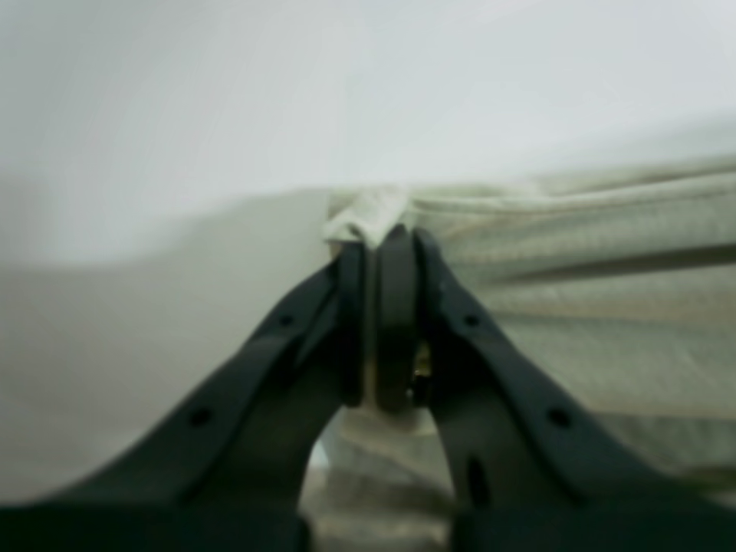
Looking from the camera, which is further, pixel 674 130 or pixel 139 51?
pixel 139 51

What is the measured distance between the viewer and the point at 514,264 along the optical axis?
0.122 m

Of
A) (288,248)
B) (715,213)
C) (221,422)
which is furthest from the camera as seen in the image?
(288,248)

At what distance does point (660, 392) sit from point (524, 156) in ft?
0.265

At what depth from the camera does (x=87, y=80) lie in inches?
6.49

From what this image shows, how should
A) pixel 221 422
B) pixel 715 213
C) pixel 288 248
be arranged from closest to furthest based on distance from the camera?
pixel 221 422 → pixel 715 213 → pixel 288 248

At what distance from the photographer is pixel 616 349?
12.0 cm

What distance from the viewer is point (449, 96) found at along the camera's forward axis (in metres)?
0.129

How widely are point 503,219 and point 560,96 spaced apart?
0.131 ft

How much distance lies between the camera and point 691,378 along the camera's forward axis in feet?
0.379

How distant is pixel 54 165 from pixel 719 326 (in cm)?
24.4

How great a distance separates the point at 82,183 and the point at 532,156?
0.570 ft

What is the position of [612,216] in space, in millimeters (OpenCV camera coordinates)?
(69, -17, 114)

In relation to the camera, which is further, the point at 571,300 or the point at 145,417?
the point at 145,417

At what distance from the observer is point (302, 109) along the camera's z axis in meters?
0.142

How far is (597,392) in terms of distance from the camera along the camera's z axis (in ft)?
0.400

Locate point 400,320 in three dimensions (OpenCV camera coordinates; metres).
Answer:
(0.007, 0.010, 0.093)

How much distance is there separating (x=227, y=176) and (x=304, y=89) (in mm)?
43

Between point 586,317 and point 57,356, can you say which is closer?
point 586,317

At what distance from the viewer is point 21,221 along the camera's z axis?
0.186m

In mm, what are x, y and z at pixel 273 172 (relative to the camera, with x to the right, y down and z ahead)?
(-33, -37, 149)

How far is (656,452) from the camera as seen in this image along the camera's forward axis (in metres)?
0.123

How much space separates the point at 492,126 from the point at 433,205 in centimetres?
3.0
